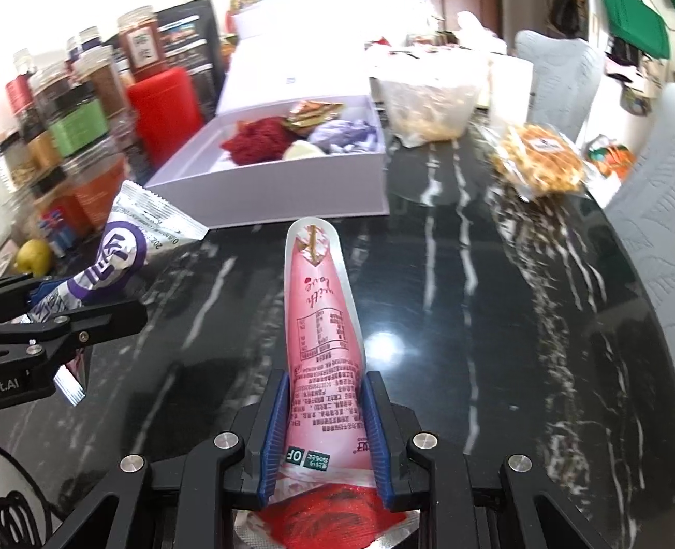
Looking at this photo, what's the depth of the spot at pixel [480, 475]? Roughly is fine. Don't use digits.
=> sixty-four millimetres
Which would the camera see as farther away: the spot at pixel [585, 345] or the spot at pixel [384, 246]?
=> the spot at pixel [384, 246]
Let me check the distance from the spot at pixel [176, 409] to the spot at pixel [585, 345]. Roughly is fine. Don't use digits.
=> two hundred sixty-two millimetres
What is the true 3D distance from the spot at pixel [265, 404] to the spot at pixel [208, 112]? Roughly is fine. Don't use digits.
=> five hundred thirty millimetres
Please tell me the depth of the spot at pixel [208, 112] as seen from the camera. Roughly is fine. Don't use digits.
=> four hundred sixty-six millimetres
